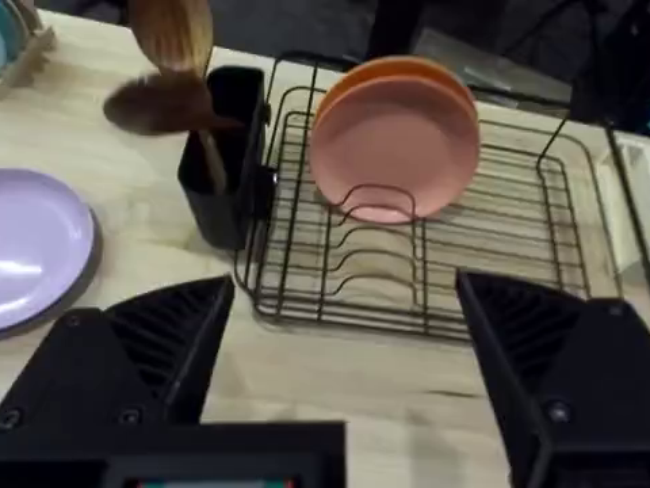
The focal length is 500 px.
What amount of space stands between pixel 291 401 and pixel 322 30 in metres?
1.85

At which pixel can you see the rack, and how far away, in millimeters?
(440, 258), 561 millimeters

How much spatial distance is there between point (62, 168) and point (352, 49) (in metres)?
1.63

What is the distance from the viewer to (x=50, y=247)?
1.640ft

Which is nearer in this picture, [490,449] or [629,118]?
[490,449]

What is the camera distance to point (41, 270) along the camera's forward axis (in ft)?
1.60

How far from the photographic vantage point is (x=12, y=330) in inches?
18.00

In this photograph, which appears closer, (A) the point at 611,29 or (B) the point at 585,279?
(B) the point at 585,279

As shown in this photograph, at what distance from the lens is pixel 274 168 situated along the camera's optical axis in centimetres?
54.5

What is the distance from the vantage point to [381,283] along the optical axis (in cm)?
53.4

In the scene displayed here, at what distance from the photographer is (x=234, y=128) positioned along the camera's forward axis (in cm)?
47.1

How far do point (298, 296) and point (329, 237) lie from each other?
0.08m

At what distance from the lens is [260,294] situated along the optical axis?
50.6cm

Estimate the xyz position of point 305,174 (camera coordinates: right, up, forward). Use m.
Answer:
(-0.023, 0.083, 0.591)

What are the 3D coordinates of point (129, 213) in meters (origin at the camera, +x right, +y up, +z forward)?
(-0.208, 0.033, 0.532)

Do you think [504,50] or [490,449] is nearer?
[490,449]

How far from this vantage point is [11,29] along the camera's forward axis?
21.49 inches

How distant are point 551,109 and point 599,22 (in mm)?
897
